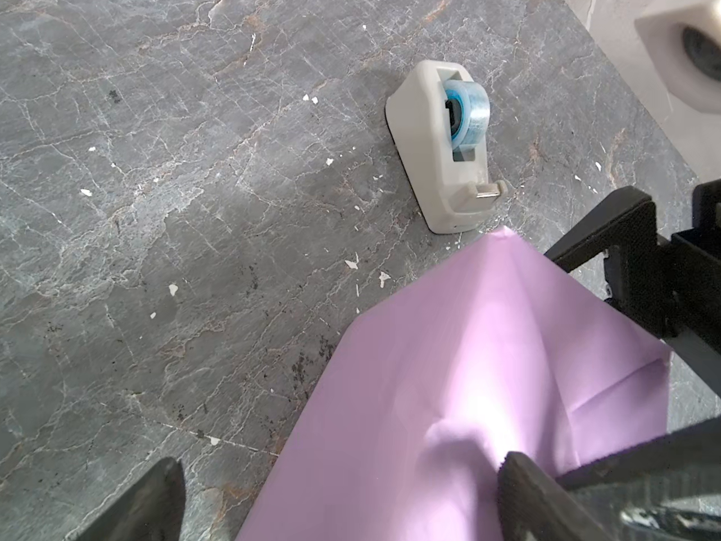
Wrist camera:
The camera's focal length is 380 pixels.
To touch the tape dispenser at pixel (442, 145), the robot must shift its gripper seventy-seven millimetres right, thirty-nine millimetres up and two hundred eighteen millimetres forward.
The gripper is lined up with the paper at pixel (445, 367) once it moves thirty millimetres right and seventeen millimetres up.
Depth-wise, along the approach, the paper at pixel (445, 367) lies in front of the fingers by twenty millimetres.
